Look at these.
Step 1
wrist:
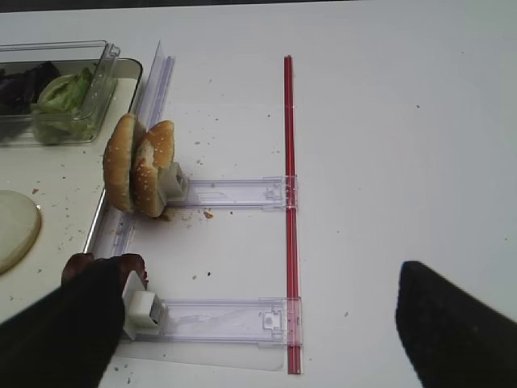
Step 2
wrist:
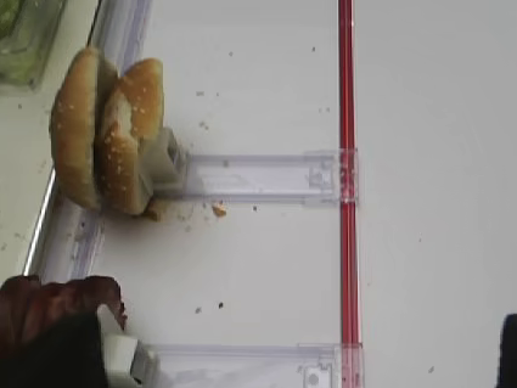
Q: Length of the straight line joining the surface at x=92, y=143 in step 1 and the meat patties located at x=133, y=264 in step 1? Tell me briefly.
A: Estimated: 21.0 centimetres.
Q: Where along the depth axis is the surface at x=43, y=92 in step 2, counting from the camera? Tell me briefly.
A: The camera is 45.0 centimetres from the surface at x=43, y=92 in step 2.
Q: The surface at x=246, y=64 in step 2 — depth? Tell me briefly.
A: The depth is 45.0 centimetres.
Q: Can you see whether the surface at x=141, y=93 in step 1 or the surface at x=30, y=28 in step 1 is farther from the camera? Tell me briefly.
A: The surface at x=30, y=28 in step 1 is more distant.
